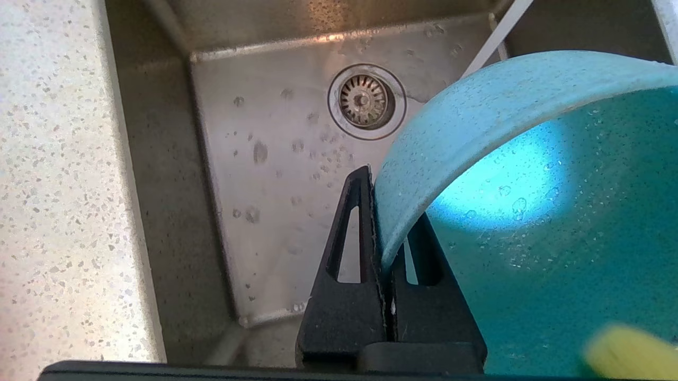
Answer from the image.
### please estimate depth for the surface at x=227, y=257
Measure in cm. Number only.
45.9

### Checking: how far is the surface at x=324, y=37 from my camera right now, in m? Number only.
0.518

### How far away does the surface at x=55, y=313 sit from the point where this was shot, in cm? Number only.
23.4

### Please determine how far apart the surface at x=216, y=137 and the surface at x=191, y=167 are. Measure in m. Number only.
0.087

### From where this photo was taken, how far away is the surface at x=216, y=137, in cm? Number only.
48.1

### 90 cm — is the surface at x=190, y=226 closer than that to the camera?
Yes

